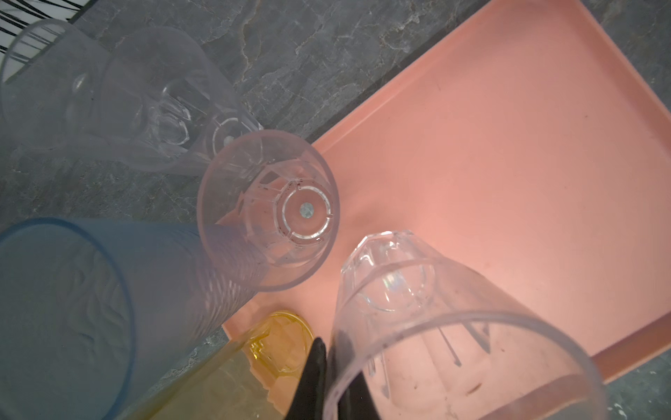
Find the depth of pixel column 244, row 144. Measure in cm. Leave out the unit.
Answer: 13.4
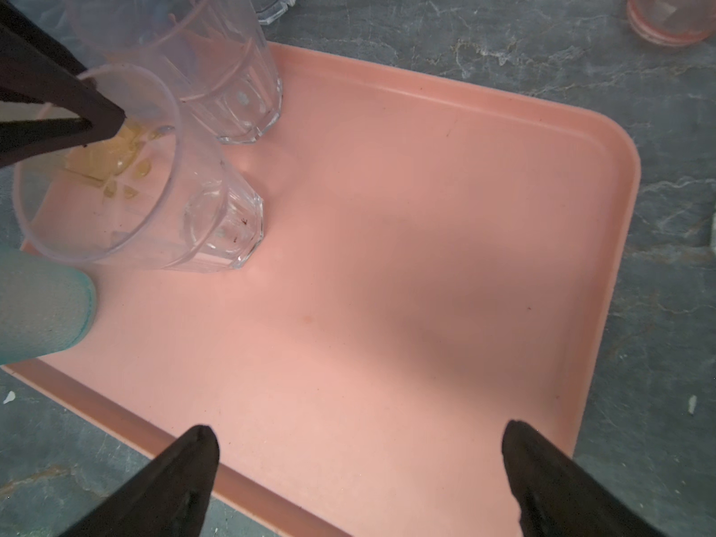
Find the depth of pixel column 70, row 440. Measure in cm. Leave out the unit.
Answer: 21.0
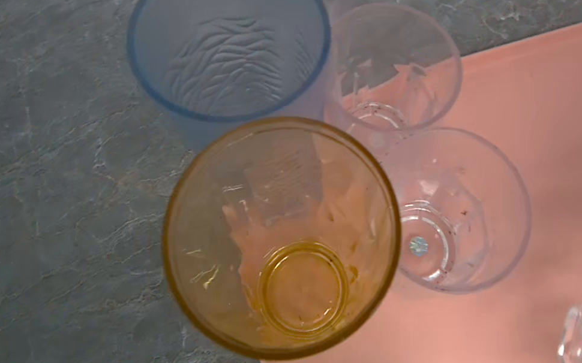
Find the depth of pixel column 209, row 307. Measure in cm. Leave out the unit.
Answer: 14.8
